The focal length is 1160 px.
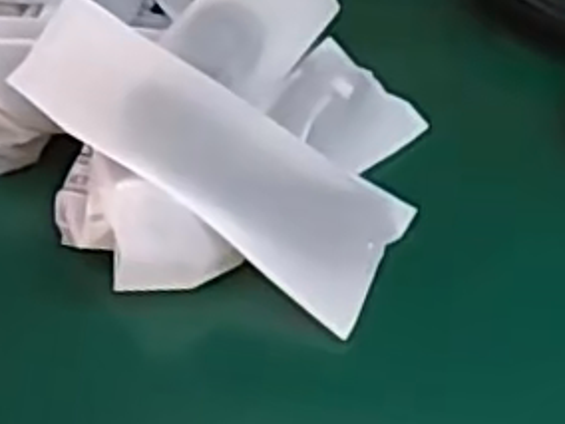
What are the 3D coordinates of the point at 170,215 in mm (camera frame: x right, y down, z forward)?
(-42, 1, 432)

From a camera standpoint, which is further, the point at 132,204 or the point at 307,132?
the point at 307,132

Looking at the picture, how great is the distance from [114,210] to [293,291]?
7.4 cm

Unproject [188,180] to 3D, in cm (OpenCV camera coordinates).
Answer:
(-3.6, -1.2, 44.0)

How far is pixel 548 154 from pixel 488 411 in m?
0.108

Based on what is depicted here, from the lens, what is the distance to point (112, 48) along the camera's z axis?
0.440 meters

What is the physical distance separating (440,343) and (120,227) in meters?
0.128

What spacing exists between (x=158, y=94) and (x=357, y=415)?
5.60 inches

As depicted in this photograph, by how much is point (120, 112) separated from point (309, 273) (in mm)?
95

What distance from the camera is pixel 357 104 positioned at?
484mm

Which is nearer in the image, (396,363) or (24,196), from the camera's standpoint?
(396,363)

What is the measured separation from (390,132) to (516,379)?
0.374ft

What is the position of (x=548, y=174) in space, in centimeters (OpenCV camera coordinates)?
(10.6, -1.5, 46.6)

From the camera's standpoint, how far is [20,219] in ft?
1.611

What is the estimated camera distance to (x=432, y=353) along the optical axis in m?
0.442

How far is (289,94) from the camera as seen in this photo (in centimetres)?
48.3

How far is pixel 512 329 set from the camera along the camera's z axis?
0.440 meters

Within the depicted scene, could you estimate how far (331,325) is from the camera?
44.1 centimetres

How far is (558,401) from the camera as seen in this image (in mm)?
431

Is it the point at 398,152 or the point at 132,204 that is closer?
the point at 132,204

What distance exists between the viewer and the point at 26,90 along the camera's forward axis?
436mm
